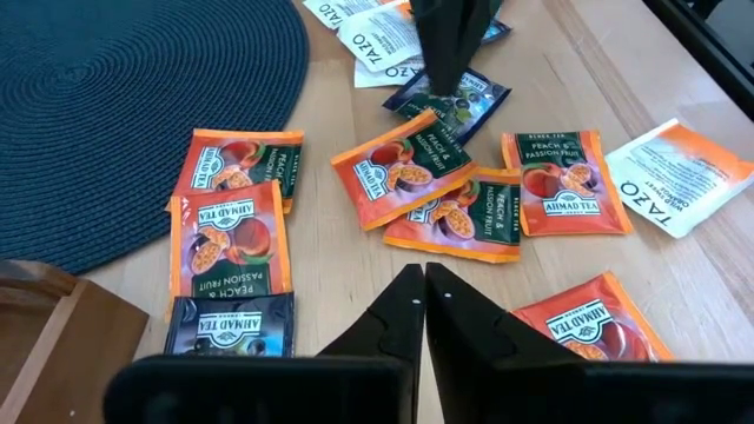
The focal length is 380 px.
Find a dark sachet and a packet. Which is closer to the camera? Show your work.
Dark sachet: pixel (239, 325), depth: about 19.1 cm
Packet: pixel (571, 205), depth: about 22.6 cm
Depths: 19.1 < 22.6
Closer: dark sachet
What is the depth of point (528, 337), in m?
0.065
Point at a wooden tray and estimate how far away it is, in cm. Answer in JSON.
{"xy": [72, 328], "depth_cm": 15.4}
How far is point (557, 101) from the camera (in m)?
0.279
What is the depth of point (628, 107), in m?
0.274
